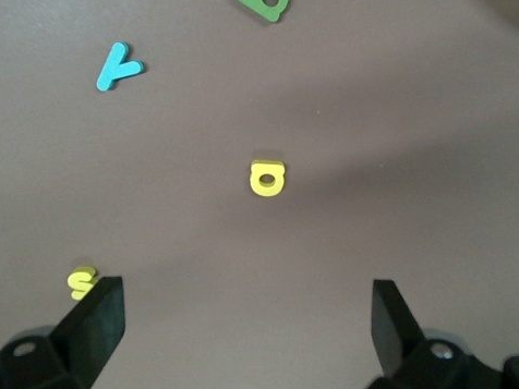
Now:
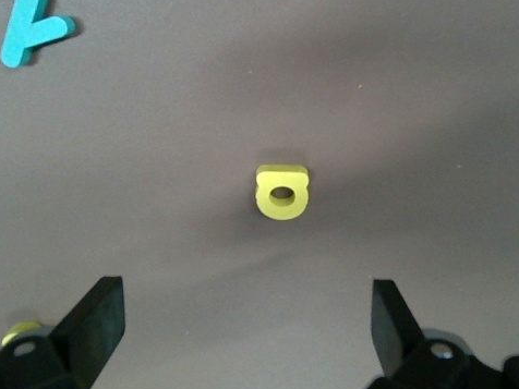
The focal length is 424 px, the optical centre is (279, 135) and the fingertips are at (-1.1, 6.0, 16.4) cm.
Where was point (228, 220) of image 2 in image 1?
[230, 195]
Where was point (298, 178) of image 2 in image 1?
[278, 168]
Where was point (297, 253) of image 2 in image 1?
[275, 220]
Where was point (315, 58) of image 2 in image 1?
[291, 94]
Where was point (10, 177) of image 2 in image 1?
[89, 162]
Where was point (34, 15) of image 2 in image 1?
[121, 60]
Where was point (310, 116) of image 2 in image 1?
[287, 129]
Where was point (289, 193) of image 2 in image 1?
[272, 178]
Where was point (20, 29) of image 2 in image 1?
[111, 68]
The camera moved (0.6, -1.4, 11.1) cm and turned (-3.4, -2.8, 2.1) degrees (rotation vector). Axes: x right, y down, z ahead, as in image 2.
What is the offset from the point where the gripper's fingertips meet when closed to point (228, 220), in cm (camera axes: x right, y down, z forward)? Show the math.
Match in image 1: (230, 195)
Lens distortion: small
Without the rotation = (230, 195) rotated by (3.4, 2.8, -2.1) degrees = (253, 171)
Parallax in y = 171 − 220 = -49 px
Pixels from centre = 171 − 135 = 36 px
Depth = (focal length × move down − pixels from centre × move ahead) / parallax = (424 × (-1.4) − 36 × 11.1) / (-49) = (-593.6 − 399.6) / (-49) = -993.2 / (-49) = 20.3 cm
Right of the camera = (x − centre x) × depth / focal length = (228 − 279) × 20.3 / 424 = -2.4 cm
Down from the camera = (y − centre y) × depth / focal length = (220 − 135) × 20.3 / 424 = 4.1 cm
Offset = (right, down, depth) − fingertips = (-2.4, 4.1, 20.3) − (-1.1, 6.0, 16.4) = (-1.3, -1.9, 3.9) cm
Would the fingertips close on that exact spot? no
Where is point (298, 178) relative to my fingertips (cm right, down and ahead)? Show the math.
Match in image 1: (278, 168)
Lens distortion: small
Without the rotation = (278, 168) rotated by (3.4, 2.8, -2.1) degrees = (299, 142)
Parallax in y = 142 − 178 = -36 px
Pixels from centre = 142 − 135 = 7 px
Depth = (focal length × move down − pixels from centre × move ahead) / parallax = (424 × (-1.4) − 7 × 11.1) / (-36) = (-593.6 − 77.7) / (-36) = -671.3 / (-36) = 18.6 cm
Right of the camera = (x − centre x) × depth / focal length = (298 − 279) × 18.6 / 424 = 0.8 cm
Down from the camera = (y − centre y) × depth / focal length = (178 − 135) × 18.6 / 424 = 1.9 cm
Offset = (right, down, depth) − fingertips = (0.8, 1.9, 18.6) − (-1.1, 6.0, 16.4) = (1.9, -4.1, 2.2) cm
Would the fingertips close on that exact spot? no
